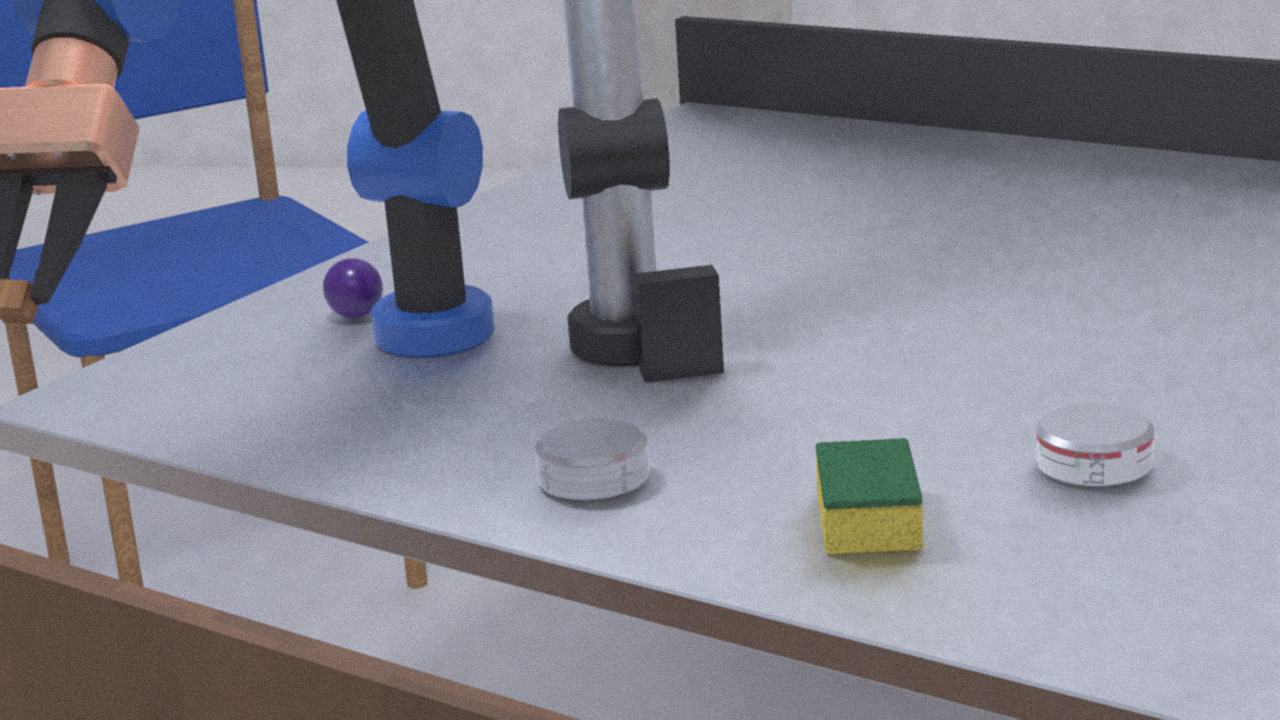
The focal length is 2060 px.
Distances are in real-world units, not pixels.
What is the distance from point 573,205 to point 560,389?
0.535 metres

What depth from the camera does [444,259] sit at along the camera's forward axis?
1827 millimetres

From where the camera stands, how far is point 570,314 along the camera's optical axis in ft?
5.952

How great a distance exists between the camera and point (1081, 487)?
149.7 cm

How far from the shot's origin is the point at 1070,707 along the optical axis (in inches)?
48.73

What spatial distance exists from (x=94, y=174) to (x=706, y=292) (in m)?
0.541

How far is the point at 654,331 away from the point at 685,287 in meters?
0.046

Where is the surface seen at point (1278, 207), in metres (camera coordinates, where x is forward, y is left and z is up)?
(2.075, -0.642, 0.153)

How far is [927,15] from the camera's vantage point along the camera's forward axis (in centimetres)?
434.6

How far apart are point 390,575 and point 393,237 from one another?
1.082 metres

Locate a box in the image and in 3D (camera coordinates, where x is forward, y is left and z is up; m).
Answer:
(678, 323), at (1.730, -0.032, 0.031)

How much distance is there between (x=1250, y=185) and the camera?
215.0cm

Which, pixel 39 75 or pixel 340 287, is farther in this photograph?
pixel 340 287

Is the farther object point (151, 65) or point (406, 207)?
point (151, 65)

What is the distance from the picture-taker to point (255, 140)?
9.486ft

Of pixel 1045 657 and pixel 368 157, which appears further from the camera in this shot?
pixel 368 157

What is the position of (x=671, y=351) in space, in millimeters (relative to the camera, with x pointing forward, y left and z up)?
(1737, -27, 7)

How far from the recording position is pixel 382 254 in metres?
2.122
